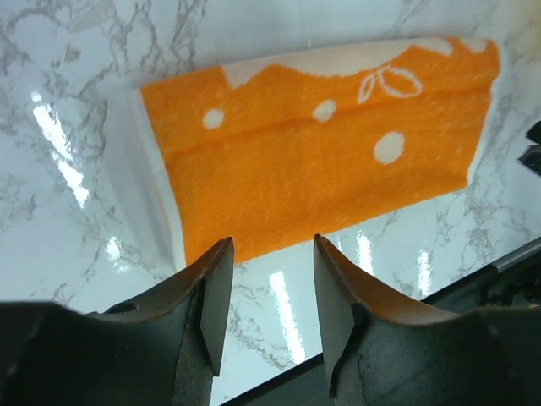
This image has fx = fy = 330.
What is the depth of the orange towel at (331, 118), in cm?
22.9
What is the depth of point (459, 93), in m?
0.24
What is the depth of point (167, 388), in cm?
6.7
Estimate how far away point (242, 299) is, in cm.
25.6
